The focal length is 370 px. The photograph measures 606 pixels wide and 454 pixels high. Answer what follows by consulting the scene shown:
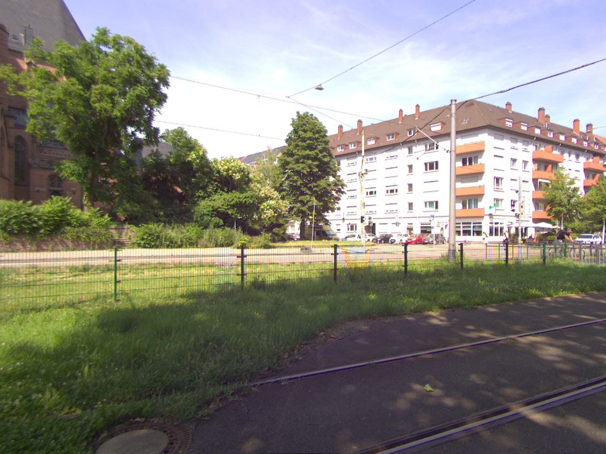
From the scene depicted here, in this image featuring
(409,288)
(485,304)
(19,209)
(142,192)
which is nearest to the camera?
(485,304)

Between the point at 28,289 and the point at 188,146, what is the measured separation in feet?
93.5

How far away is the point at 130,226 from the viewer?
29.8 m

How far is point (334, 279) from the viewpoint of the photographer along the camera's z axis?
10332 millimetres

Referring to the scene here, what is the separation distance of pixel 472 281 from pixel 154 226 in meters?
27.1

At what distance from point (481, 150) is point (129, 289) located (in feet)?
170

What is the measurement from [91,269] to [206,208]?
21792 millimetres

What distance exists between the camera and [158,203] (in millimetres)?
35070

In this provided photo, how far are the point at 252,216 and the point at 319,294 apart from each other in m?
32.7

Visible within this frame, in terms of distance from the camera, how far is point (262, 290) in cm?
848

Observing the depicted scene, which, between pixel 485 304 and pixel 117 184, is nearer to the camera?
pixel 485 304

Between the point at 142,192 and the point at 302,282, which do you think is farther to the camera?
the point at 142,192

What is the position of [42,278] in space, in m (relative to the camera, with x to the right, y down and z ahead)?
(-7.60, 1.45, 10.88)

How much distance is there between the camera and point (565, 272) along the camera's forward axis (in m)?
11.8

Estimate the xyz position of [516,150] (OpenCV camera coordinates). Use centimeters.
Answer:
(3105, -1072, 5441)

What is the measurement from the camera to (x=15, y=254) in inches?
848

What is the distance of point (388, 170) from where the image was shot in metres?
61.8

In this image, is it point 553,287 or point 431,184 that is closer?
point 553,287

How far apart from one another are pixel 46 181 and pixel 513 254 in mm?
43390

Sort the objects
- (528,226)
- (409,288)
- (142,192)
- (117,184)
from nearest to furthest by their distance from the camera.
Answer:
(409,288)
(117,184)
(142,192)
(528,226)

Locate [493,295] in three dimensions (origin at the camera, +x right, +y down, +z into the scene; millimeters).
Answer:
(3981, 1375, 7771)

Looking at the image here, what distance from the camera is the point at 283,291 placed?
27.3ft

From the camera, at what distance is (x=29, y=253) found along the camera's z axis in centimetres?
2187
